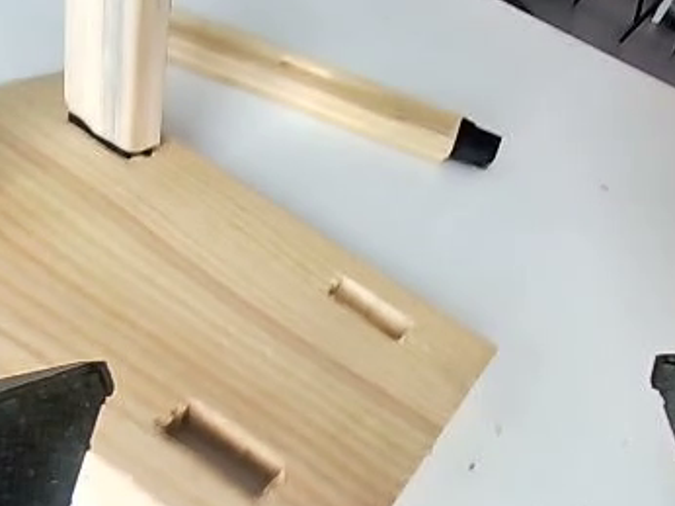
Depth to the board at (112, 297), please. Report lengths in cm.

approx. 20.7 cm

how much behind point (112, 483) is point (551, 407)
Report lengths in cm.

approx. 9.3 cm

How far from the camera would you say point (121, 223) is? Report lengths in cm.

approx. 23.7 cm

